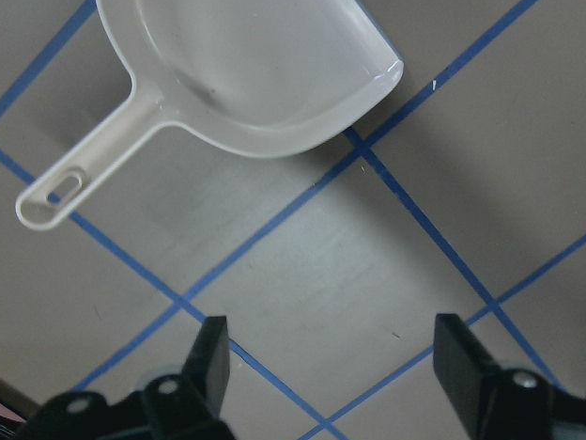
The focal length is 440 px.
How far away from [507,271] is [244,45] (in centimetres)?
34.7

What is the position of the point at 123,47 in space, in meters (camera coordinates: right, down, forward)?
(-0.138, -0.140, 0.358)

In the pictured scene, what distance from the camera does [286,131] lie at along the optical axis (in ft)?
1.26

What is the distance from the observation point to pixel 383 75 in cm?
37.7

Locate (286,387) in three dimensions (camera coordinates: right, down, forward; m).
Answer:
(-0.007, 0.191, 0.500)

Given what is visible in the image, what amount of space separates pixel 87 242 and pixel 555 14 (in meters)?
0.47

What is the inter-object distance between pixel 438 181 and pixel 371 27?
0.508ft

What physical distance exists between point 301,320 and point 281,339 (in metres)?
0.03

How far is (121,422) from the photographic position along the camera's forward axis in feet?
0.32

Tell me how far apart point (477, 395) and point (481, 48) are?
1.148ft

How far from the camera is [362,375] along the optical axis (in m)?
0.50

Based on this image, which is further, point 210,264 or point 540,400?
point 210,264

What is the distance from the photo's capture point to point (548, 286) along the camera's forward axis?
0.47 metres

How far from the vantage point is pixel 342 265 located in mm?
447

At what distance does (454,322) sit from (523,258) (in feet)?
1.22

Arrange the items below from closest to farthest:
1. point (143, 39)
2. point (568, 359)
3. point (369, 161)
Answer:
point (143, 39), point (369, 161), point (568, 359)

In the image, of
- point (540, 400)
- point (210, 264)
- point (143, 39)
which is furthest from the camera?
point (210, 264)

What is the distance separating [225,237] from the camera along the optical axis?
0.43 metres

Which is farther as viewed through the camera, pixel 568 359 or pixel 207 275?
pixel 568 359

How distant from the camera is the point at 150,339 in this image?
1.524 feet

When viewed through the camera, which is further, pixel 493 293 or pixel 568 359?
pixel 568 359

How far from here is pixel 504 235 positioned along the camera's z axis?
44.5cm

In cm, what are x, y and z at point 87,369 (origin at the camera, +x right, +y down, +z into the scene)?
(-22.0, 16.0, 47.3)
